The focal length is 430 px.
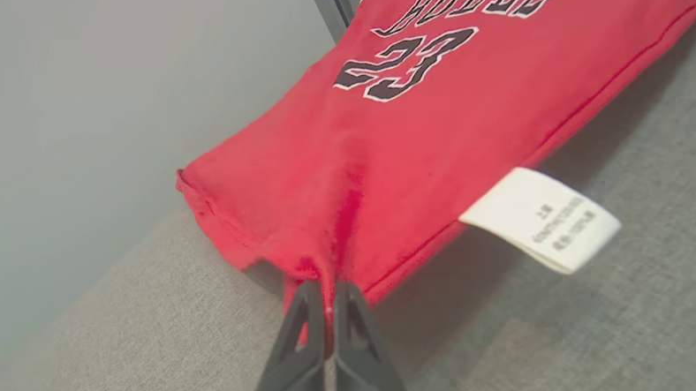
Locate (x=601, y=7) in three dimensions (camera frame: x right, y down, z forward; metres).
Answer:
(0.116, -0.085, 0.212)

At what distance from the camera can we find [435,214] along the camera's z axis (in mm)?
159

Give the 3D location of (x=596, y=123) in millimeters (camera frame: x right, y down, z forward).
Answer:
(111, -32, 201)

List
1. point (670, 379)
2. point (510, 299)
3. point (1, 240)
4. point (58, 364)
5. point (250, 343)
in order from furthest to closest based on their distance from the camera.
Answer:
1. point (1, 240)
2. point (58, 364)
3. point (250, 343)
4. point (510, 299)
5. point (670, 379)

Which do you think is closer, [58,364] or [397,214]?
[397,214]

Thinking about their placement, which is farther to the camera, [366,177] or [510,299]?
[366,177]

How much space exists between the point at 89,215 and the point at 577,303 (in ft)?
1.814

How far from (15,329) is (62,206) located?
175mm

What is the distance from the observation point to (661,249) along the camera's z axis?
152 mm

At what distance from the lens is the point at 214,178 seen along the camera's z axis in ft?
0.954

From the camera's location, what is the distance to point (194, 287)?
24.6 cm

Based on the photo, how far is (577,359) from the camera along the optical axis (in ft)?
0.452

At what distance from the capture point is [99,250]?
545 mm

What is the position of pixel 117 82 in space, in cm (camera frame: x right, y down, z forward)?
(-26.4, -12.9, 50.9)

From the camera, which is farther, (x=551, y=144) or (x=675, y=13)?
(x=675, y=13)

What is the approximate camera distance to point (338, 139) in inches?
8.87

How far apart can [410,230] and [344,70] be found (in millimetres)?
181

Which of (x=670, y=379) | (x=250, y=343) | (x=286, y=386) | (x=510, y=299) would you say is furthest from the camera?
(x=250, y=343)

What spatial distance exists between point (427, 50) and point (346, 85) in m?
0.052

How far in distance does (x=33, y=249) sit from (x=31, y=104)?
0.170m

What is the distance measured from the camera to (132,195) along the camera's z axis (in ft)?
1.813

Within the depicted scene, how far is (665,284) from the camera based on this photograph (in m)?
0.143

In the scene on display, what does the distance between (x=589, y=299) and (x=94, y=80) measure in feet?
1.746
